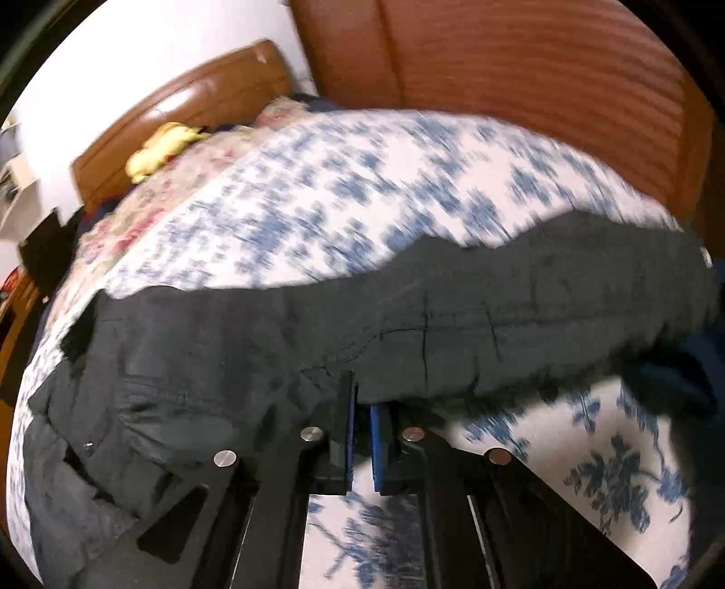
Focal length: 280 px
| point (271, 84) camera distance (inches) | 40.7 |
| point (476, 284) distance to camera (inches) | 6.7 |
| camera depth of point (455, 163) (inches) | 11.6 |
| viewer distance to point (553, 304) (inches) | 5.8 |
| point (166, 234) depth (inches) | 13.6 |
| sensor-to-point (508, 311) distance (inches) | 6.0 |
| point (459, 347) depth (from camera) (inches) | 5.6 |
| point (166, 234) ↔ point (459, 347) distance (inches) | 16.8 |
